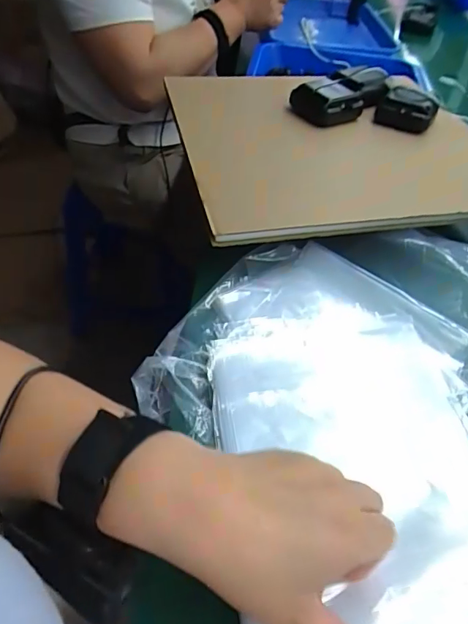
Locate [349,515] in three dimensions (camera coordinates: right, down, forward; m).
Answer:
(0.056, 0.099, 0.225)

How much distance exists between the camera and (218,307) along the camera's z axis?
0.408 metres

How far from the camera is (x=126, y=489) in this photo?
21.9 centimetres

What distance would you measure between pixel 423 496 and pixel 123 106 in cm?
74.8

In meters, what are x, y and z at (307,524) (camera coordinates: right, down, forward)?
(0.034, 0.099, 0.216)

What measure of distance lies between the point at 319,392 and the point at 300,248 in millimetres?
171

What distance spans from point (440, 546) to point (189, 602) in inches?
5.92

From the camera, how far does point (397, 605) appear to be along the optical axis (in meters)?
0.243

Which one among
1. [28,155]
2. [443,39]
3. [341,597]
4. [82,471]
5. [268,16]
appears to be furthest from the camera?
[443,39]

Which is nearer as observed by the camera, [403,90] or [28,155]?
[403,90]

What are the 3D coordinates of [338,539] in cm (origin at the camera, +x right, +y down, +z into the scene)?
(4.9, 10.6, 21.6)

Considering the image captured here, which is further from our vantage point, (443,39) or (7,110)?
(443,39)

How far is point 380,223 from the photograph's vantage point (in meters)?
0.437

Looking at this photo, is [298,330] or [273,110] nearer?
[298,330]

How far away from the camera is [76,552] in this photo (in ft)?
0.759

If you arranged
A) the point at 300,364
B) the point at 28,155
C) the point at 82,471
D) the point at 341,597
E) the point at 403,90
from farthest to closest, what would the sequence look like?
the point at 28,155 > the point at 403,90 > the point at 300,364 > the point at 341,597 > the point at 82,471

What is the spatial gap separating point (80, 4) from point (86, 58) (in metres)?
0.081

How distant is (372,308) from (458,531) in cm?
19.2

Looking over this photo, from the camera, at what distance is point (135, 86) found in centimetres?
74.8

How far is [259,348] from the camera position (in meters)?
0.362

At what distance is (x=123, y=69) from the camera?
2.396 ft

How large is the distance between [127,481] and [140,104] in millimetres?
703

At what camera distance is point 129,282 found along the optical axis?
4.503ft
